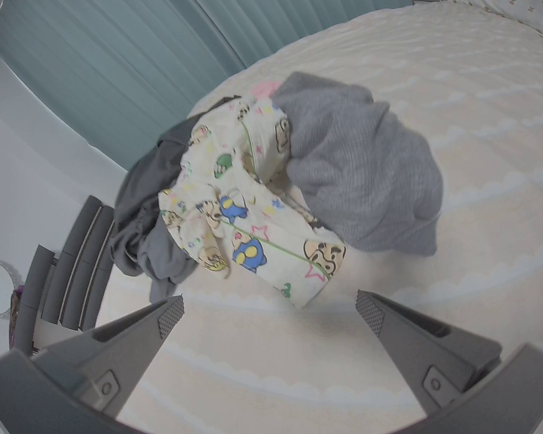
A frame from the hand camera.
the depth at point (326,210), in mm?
153 mm
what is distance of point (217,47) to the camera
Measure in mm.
869 mm
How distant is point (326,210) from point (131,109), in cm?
184.8 cm
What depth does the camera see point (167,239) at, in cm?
23.5 cm
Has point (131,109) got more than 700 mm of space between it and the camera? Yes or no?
yes
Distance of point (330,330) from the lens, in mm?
137 mm
